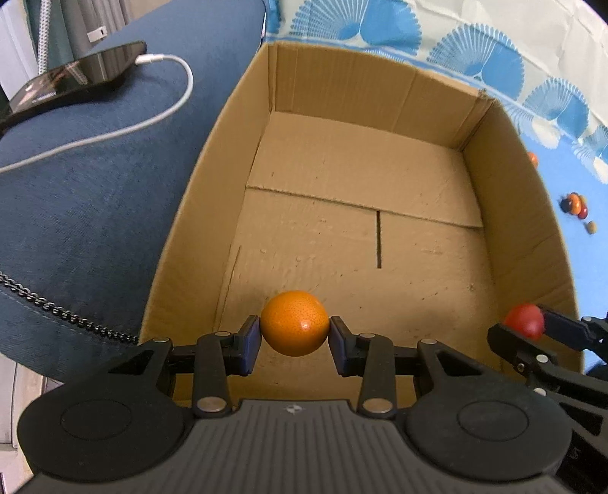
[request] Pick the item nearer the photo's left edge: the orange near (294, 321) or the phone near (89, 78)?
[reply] The phone
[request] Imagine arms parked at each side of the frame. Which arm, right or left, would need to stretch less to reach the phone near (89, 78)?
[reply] Left
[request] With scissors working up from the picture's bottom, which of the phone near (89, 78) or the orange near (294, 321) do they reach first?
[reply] The orange
